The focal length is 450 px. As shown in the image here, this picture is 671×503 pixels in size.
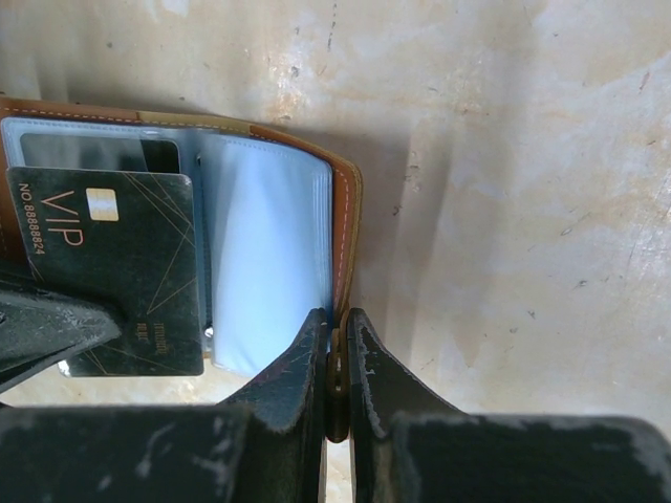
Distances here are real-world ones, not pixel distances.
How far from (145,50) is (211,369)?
0.137 metres

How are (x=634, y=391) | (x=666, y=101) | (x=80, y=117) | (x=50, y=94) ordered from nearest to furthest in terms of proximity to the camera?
(x=666, y=101), (x=634, y=391), (x=80, y=117), (x=50, y=94)

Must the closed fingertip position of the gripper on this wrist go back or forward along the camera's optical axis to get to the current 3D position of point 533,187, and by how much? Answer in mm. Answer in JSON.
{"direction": "back", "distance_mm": 19}

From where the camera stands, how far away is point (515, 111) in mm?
125

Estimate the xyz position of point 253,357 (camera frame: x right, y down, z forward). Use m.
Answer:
(-0.031, 0.041, 0.175)

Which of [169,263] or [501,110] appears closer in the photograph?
[501,110]

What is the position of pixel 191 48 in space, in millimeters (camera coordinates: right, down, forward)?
(-50, -71, 159)

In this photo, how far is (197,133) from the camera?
0.153m

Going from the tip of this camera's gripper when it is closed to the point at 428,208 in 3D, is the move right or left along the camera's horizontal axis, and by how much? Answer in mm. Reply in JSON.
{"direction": "right", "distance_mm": 28}

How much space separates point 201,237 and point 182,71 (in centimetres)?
6.0

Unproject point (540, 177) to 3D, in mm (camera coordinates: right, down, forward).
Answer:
(59, -21, 128)

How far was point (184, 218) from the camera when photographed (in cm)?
15.9

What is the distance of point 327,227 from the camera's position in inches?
5.30

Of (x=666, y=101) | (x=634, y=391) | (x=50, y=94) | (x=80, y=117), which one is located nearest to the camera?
(x=666, y=101)

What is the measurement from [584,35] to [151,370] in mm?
186

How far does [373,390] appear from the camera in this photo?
0.267 feet

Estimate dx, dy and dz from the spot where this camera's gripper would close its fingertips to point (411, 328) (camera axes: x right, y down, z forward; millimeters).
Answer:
(25, 6, 14)

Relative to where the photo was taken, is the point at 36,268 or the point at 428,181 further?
the point at 36,268

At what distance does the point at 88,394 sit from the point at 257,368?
150mm

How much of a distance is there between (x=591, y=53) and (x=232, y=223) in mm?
118

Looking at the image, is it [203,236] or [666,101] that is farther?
[203,236]

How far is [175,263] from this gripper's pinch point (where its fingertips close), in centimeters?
6.4

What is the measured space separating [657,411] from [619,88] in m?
0.099

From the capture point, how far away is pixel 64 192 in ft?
0.511

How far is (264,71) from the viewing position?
151mm

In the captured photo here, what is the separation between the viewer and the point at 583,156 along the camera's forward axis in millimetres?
122

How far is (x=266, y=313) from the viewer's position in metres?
0.164
